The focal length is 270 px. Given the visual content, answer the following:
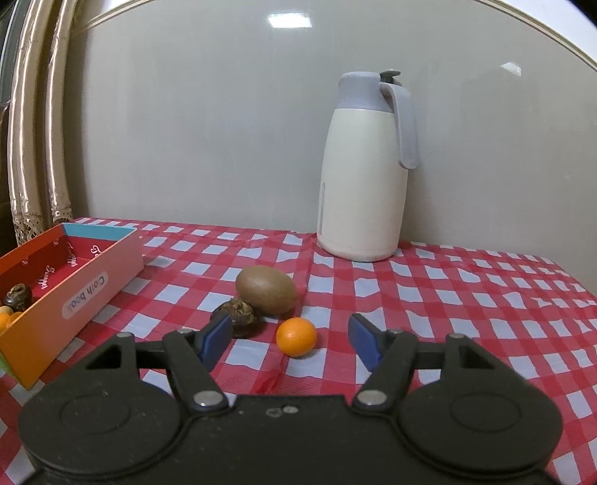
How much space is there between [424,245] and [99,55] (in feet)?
2.83

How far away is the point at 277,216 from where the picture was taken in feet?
1.72

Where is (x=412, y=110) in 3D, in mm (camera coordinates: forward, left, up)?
(274, -141, 166)

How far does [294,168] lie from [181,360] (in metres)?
0.45

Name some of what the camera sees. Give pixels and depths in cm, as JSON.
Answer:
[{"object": "kiwi", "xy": [266, 289], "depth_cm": 24.7}, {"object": "cream jug", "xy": [364, 175], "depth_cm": 34.1}, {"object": "small orange", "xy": [297, 336], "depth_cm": 20.8}]

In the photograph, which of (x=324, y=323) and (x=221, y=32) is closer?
(x=324, y=323)

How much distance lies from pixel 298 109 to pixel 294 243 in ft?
0.78

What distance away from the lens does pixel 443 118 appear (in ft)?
1.31

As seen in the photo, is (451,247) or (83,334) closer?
(83,334)

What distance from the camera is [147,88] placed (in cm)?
45.8

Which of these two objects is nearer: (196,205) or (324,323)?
(324,323)

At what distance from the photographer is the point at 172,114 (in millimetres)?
475

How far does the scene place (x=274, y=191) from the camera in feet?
1.66

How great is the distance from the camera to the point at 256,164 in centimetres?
49.3

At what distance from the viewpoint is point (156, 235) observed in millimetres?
444

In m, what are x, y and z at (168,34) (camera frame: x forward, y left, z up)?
(0.404, 0.261, 0.459)

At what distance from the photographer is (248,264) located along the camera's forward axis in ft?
1.20

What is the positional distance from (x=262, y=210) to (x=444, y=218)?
34.9 cm
